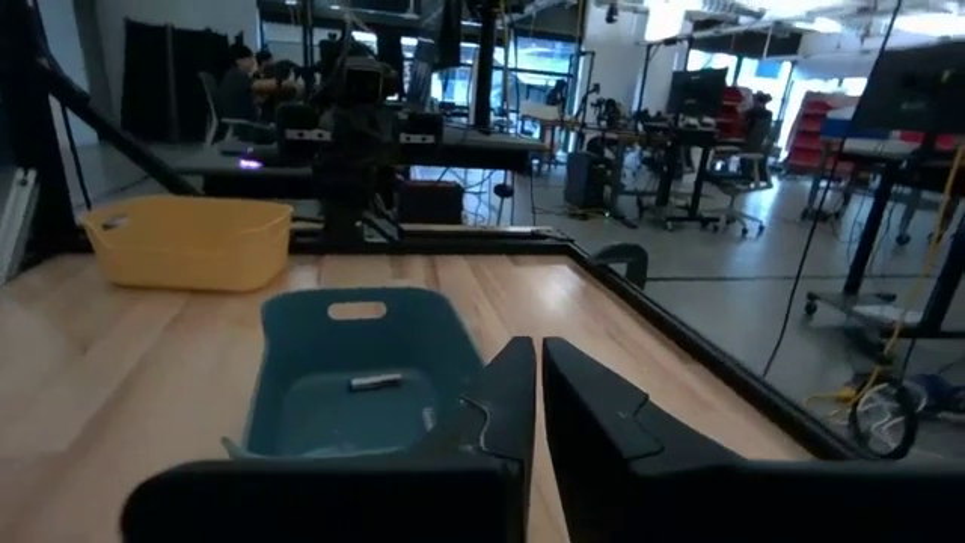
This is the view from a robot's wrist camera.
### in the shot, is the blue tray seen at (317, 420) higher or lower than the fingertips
Lower.

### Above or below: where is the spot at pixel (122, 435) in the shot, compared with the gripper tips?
Below.

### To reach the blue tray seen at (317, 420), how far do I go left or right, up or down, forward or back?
5.4 inches to the left, 6.8 inches down, 8.1 inches forward.

